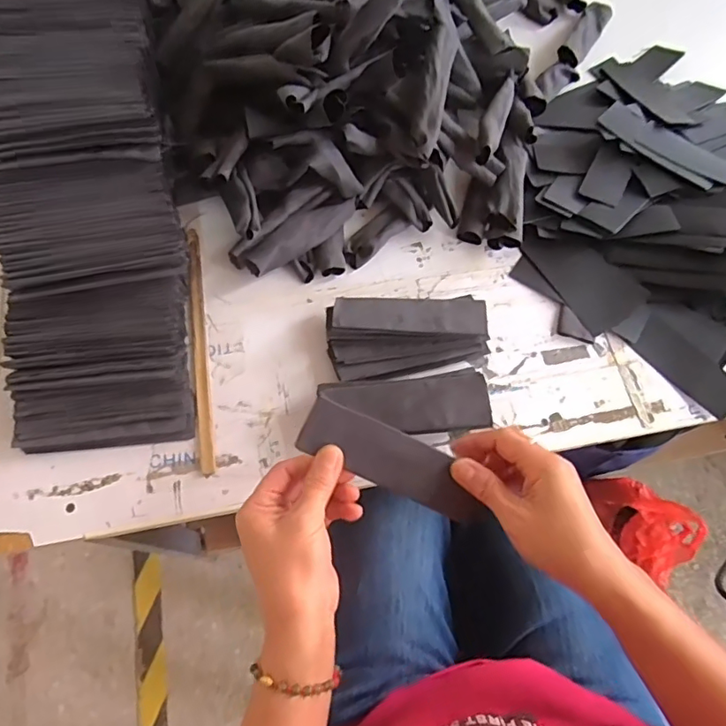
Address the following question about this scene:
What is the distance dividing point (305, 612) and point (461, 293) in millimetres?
367

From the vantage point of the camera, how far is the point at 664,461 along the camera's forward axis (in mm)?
1305

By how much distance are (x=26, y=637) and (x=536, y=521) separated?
1.224 metres

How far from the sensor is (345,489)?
40.5 cm

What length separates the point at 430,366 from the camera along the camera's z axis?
537mm

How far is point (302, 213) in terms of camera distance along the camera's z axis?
56.3 cm

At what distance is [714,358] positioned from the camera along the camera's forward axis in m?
0.540

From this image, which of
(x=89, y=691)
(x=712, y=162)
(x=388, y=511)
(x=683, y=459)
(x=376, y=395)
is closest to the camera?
(x=376, y=395)

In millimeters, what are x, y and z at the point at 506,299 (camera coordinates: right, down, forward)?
(157, -69, 576)

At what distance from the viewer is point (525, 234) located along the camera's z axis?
59.0cm

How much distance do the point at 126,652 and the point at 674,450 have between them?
4.379ft

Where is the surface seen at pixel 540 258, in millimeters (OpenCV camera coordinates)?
(197, -116, 584)

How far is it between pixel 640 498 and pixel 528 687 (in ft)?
2.366

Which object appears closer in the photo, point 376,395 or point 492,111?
point 376,395

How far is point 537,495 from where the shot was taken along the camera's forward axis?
365mm

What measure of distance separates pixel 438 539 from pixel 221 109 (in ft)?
1.715

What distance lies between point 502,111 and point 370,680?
583 millimetres

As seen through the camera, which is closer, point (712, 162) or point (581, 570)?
point (581, 570)

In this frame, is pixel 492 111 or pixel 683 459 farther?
pixel 683 459

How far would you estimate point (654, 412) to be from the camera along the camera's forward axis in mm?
537

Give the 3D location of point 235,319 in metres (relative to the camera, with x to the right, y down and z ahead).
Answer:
(-0.133, -0.046, 0.548)

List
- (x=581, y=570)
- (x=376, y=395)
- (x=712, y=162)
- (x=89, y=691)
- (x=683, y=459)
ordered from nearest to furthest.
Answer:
(x=581, y=570), (x=376, y=395), (x=712, y=162), (x=89, y=691), (x=683, y=459)

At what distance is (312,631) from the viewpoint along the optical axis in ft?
1.119
